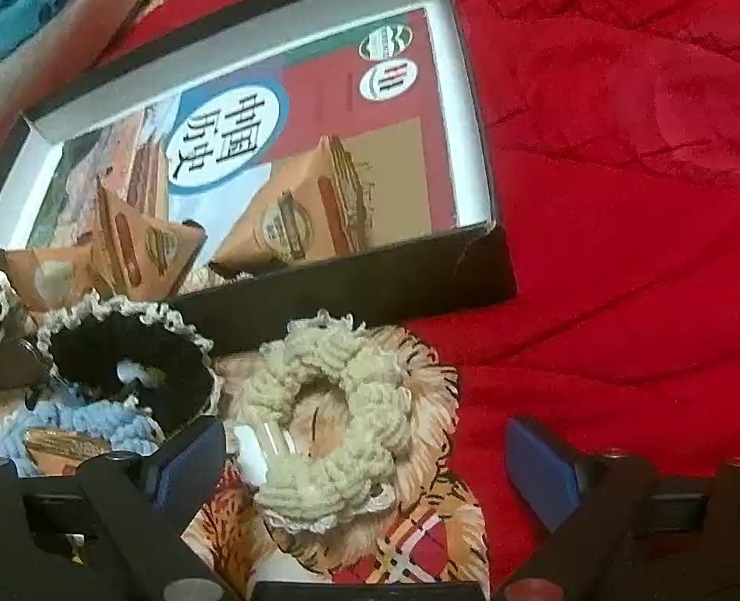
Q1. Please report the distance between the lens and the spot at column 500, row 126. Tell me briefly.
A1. Maybe 23.1cm.

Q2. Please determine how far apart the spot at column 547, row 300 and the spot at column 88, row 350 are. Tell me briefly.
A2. Around 16.1cm.

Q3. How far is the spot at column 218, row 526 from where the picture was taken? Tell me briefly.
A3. Estimated at 17.7cm.

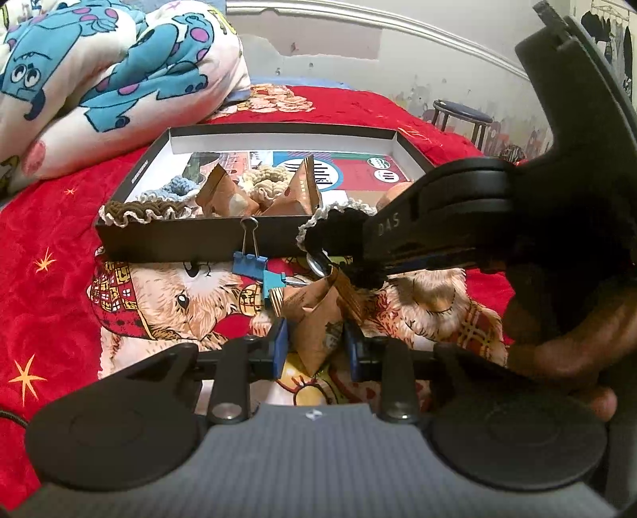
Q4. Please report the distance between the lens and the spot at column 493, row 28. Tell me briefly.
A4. Maybe 119.6cm.

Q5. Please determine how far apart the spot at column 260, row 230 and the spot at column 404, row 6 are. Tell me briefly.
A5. Around 151.4cm.

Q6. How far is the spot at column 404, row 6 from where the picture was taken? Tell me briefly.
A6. Estimated at 102.2cm.

